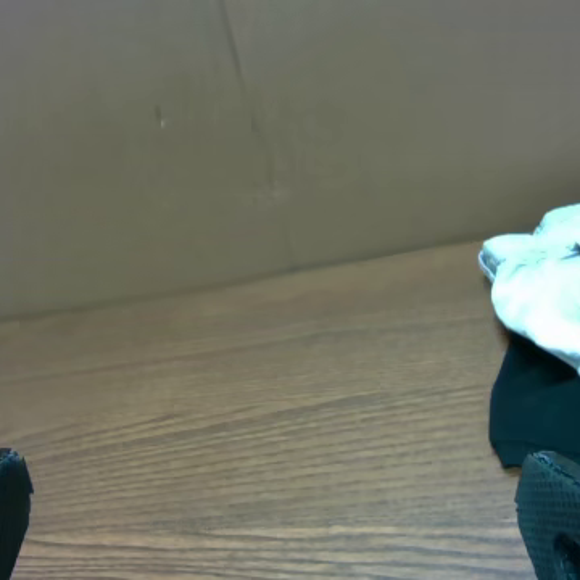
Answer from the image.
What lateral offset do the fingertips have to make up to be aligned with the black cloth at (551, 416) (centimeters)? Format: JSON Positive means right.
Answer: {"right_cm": 16.9}
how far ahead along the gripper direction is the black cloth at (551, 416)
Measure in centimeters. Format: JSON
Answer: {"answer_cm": 18.5}
